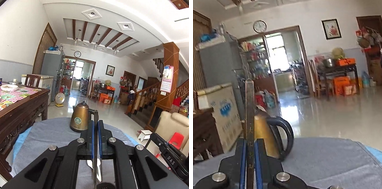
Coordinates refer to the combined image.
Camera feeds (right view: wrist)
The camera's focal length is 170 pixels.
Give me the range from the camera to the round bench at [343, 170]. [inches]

20.6 inches

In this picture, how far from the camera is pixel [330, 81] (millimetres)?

4465 millimetres

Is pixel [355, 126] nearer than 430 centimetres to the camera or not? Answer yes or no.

yes

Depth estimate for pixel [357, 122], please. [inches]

95.1 inches

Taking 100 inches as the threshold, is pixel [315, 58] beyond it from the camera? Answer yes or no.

yes

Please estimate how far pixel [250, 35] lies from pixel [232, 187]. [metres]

4.995 metres

